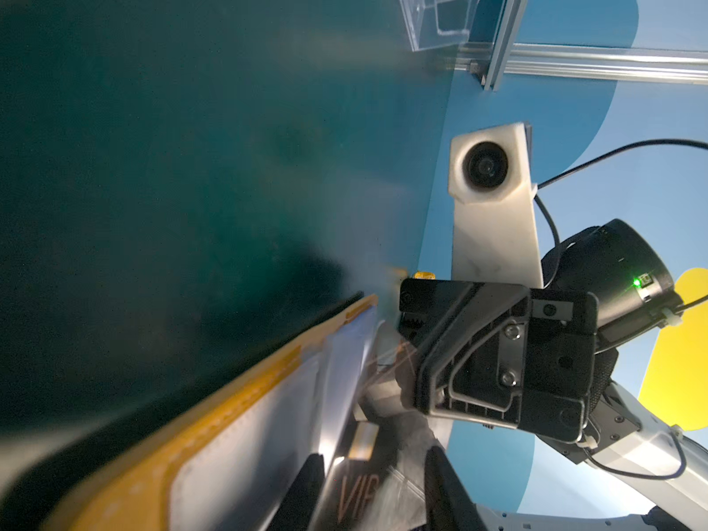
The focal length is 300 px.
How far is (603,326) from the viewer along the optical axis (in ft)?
0.629

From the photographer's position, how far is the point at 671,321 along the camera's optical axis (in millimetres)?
171

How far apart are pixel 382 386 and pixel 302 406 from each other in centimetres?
2.8

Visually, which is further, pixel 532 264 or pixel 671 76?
pixel 671 76

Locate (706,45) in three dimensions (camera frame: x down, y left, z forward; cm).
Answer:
(-36.6, -62.9, 52.8)

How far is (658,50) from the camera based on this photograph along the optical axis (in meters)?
0.555

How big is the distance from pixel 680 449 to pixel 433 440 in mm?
290

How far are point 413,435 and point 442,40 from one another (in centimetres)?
19.5

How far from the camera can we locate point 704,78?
0.553 meters

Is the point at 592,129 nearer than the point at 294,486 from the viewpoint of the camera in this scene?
No

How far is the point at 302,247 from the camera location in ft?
0.277

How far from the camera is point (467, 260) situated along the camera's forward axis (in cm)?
16.9

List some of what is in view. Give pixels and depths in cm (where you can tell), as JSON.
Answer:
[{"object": "dark credit card", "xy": [358, 497], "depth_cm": 8.0}, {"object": "card holder", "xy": [229, 414]}]

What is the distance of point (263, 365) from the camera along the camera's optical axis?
0.232ft

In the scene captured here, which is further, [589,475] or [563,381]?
[589,475]

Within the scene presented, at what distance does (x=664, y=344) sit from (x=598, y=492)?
329 mm

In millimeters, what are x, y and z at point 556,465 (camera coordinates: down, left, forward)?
(414, -454, 594)

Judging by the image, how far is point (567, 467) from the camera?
0.589 meters
